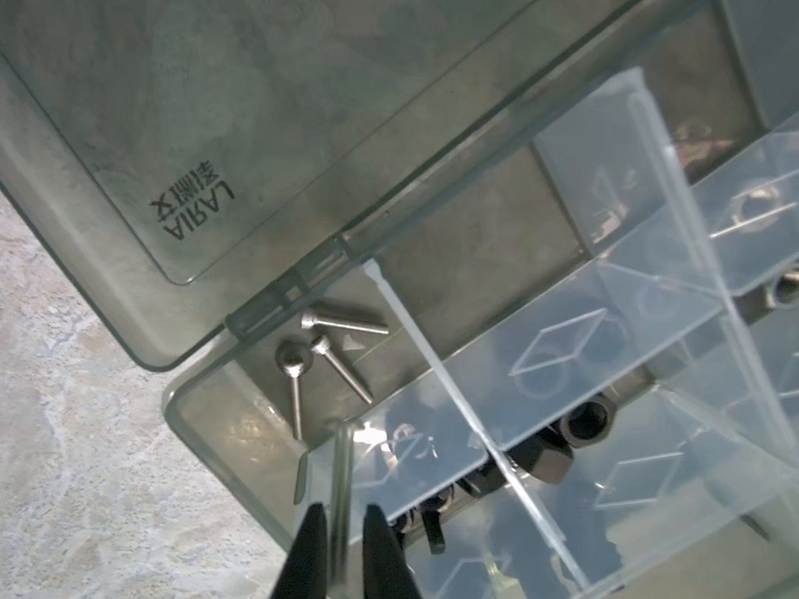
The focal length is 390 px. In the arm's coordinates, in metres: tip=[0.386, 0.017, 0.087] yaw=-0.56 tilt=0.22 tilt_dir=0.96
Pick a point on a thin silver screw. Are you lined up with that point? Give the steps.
Thin silver screw: pixel (297, 401)
Spot straight below the gripper: (346, 509)
Gap right in the picture ≈ -0.019 m
Gap up in the picture ≈ -0.009 m, after correcting for the viewing angle (in raw pixels, the point is above the landing spot)
Picture right, in the arm's axes = (cos(yaw), sin(yaw)) = (cos(-0.56), sin(-0.56)) = (0.847, -0.531)
Picture up, in the arm's axes = (-sin(yaw), cos(yaw)) = (0.531, 0.847)
Move = gap right × picture right + gap up × picture up = -0.019 × (0.847, -0.531) + (-0.009) × (0.531, 0.847) = (-0.021, 0.002) m
Target = tip + move = (0.386, 0.017) + (-0.021, 0.002) = (0.365, 0.019) m
Distance to move = √((-0.021)² + 0.002²) = 0.021 m
Lined up (within 0.02 m)? 0.021 ≥ 0.02, so no
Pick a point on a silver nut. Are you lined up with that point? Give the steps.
Silver nut: pixel (790, 291)
Spot straight below the gripper: (346, 509)
Gap right in the picture ≈ 0.179 m
Gap up in the picture ≈ 0.035 m
Picture right, in the arm's axes = (cos(yaw), sin(yaw)) = (cos(-0.56), sin(-0.56)) = (0.847, -0.531)
Picture up, in the arm's axes = (-sin(yaw), cos(yaw)) = (0.531, 0.847)
Move = gap right × picture right + gap up × picture up = 0.179 × (0.847, -0.531) + 0.035 × (0.531, 0.847) = (0.170, -0.065) m
Target = tip + move = (0.386, 0.017) + (0.170, -0.065) = (0.556, -0.048) m
Distance to move = √(0.170² + (-0.065)²) = 0.182 m
Lined up (within 0.02 m)? 0.182 ≥ 0.02, so no
